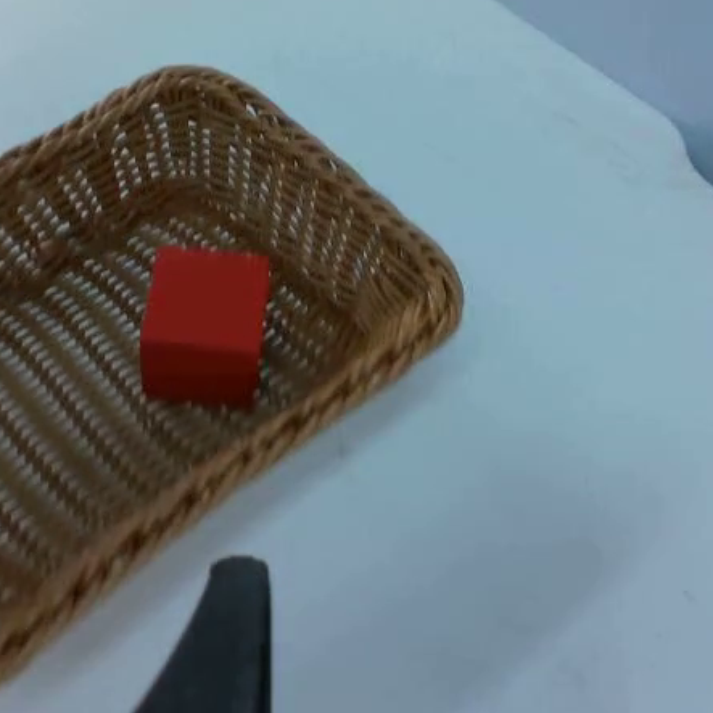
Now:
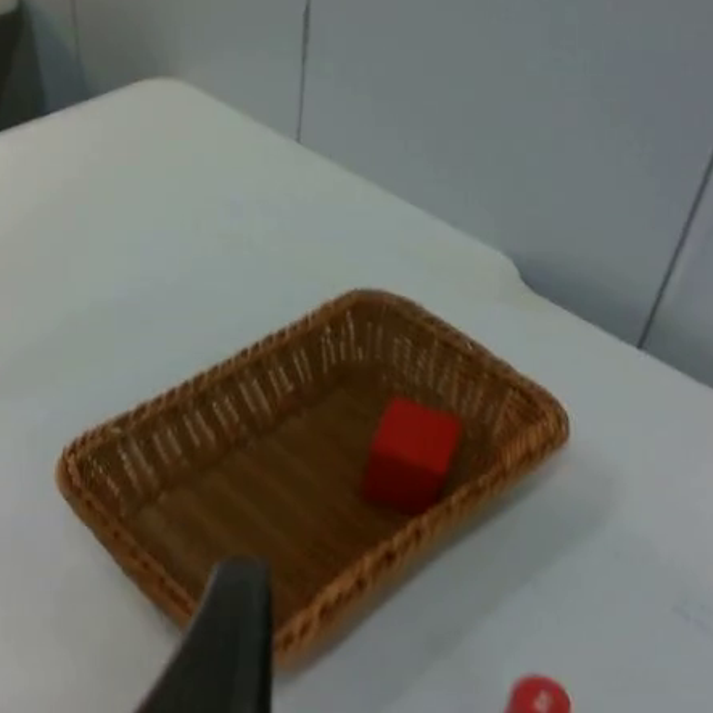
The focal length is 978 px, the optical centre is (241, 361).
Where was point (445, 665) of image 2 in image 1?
[574, 696]
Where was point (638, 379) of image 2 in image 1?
out of view
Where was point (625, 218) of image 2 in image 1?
out of view
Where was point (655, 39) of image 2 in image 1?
out of view
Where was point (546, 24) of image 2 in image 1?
out of view
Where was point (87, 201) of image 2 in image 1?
[152, 30]
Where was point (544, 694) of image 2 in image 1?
out of view
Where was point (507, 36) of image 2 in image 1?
out of view
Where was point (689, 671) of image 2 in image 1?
out of view
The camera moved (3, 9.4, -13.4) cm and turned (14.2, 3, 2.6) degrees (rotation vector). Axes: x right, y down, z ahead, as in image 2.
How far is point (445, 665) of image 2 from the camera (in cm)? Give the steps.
In image 1: (574, 696)
Lens distortion: small
Without the rotation = (574, 696) rotated by (-14.2, -3, -2.6) degrees = (578, 972)
Parallax in y = 972 - 665 = 307 px
Pixels from centre = 972 - 361 = 611 px
Depth = (focal length × move down - pixels from centre × move ahead) / parallax = (978 × 9.4 - 611 × (-13.4)) / 307 = (9193.2 - (-8187.4)) / 307 = 17380.6 / 307 = 56.6 cm
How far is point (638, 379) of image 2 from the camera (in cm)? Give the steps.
In image 1: out of view, so can't triangulate
Depth by eye ≈ 76.0 cm
